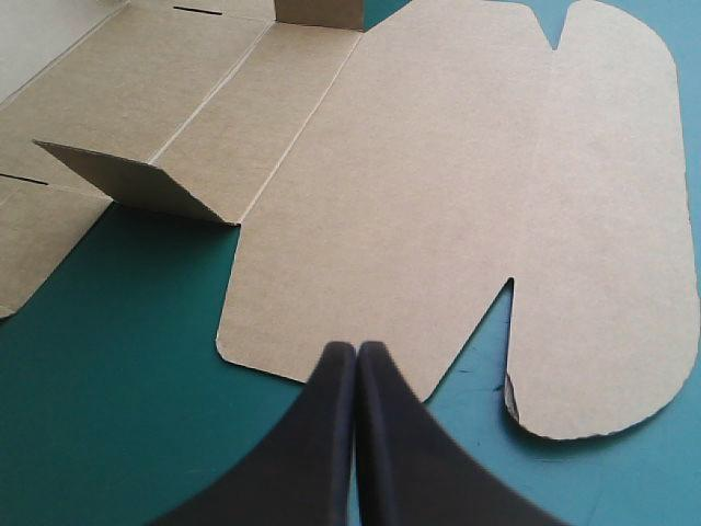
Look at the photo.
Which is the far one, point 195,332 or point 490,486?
point 195,332

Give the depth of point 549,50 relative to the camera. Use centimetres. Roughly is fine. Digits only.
50

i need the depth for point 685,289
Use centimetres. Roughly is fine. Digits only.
31

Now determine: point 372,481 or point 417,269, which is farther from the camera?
point 417,269

